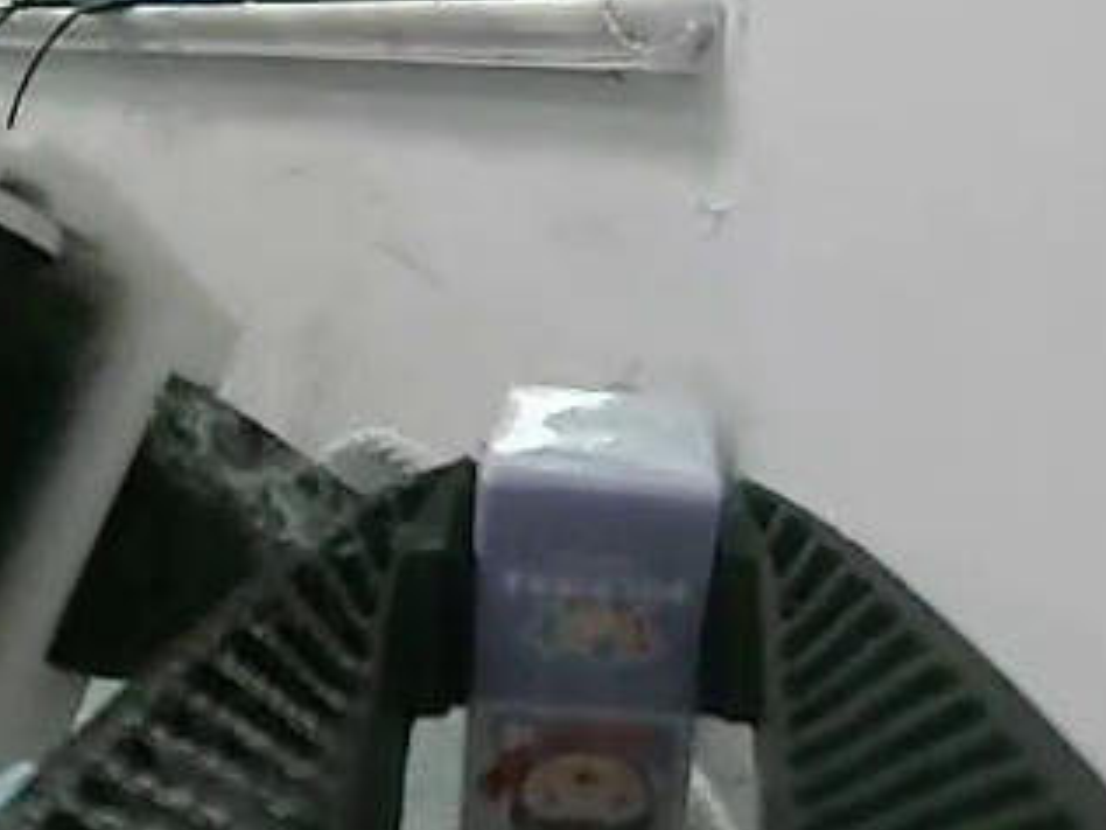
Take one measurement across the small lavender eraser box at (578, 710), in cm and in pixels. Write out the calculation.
Actual size ≈ 1.7 cm
Edges: (469, 703), (696, 718)
Apparent size = √((696 − 469)² + (718 − 703)²) = 227 px
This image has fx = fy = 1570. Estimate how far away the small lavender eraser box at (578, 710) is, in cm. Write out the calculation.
Distance from the camera = focal length × actual size ÷ apparent size = 1570 × 1.7 ÷ 227 = 11.8 cm
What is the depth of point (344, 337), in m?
0.89
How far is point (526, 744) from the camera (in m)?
0.12
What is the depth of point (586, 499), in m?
0.12
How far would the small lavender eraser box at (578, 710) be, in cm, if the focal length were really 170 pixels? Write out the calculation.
Distance from the camera = focal length × actual size ÷ apparent size = 170 × 1.7 ÷ 227 = 1.3 cm
